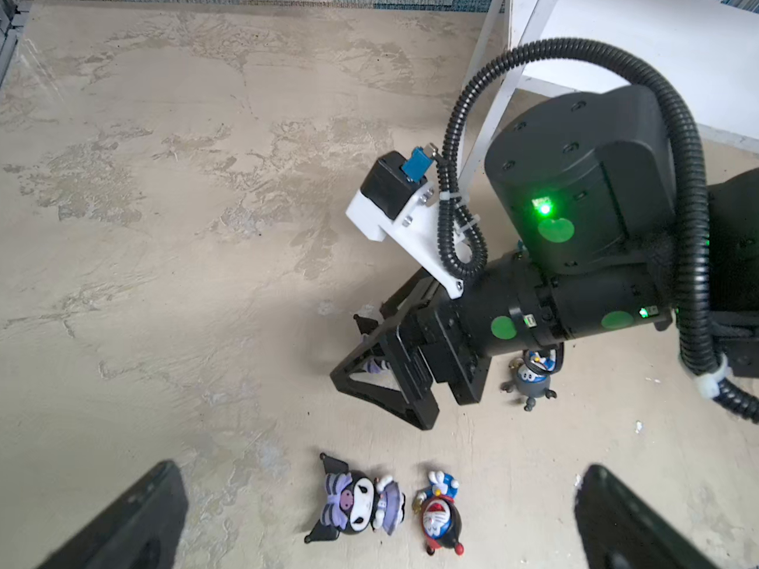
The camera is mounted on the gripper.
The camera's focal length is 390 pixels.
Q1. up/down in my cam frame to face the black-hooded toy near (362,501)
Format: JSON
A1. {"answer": "down"}

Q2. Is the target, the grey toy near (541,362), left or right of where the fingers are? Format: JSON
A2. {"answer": "right"}

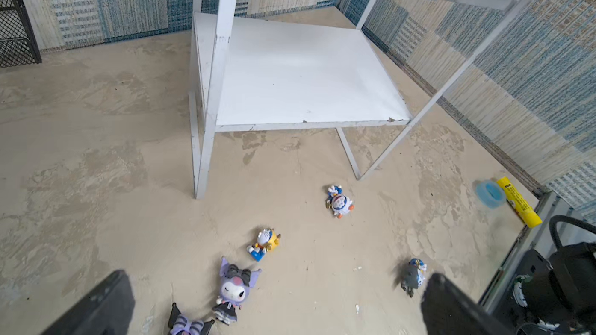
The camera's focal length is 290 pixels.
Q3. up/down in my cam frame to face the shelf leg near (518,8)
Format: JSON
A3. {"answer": "up"}

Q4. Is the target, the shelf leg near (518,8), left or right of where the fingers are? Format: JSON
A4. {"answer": "right"}

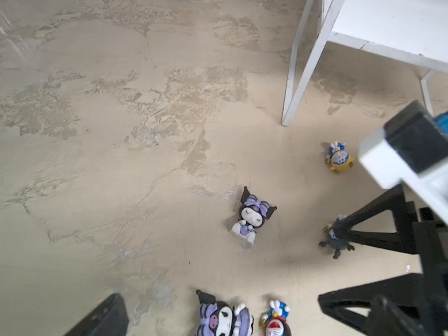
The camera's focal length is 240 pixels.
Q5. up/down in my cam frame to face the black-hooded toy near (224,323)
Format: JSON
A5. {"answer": "down"}

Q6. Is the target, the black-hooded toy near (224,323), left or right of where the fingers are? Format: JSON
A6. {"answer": "left"}

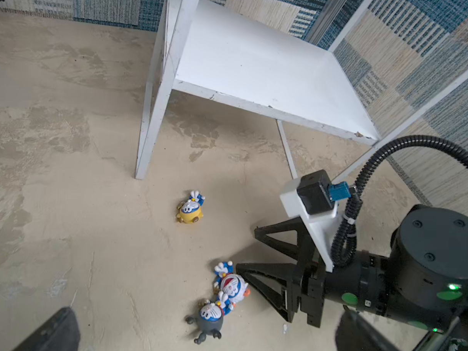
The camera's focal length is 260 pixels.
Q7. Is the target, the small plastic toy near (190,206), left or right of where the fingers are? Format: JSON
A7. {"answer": "left"}

